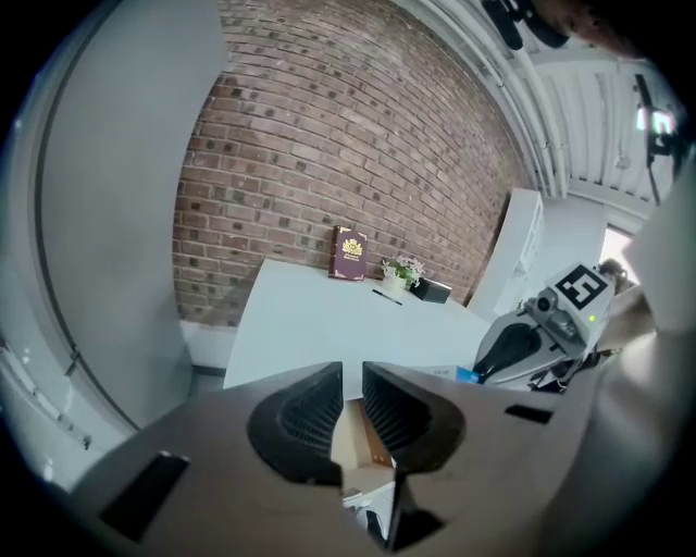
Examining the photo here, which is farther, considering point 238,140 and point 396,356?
point 238,140

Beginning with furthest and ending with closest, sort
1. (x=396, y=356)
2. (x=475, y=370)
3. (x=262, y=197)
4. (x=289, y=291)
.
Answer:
(x=262, y=197), (x=289, y=291), (x=396, y=356), (x=475, y=370)

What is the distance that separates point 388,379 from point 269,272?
55.7cm

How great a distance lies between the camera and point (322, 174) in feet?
1.962

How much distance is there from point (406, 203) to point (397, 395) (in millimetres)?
884

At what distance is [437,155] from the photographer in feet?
2.375

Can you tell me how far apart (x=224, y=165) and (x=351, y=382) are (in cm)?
77.5

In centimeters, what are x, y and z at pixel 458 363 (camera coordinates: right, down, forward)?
(30.9, 24.3, 37.9)

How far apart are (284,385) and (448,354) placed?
50.2cm

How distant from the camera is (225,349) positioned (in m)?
0.698

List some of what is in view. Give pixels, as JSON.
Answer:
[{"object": "drawer", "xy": [355, 441]}]

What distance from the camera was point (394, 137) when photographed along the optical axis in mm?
619

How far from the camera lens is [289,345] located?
28.2cm

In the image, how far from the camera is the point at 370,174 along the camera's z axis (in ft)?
2.174

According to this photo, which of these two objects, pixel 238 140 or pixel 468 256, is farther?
pixel 468 256

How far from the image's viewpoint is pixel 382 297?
662 mm

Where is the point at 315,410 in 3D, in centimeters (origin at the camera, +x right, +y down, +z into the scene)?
(-1.8, 7.3, 7.5)

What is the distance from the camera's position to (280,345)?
27.4cm
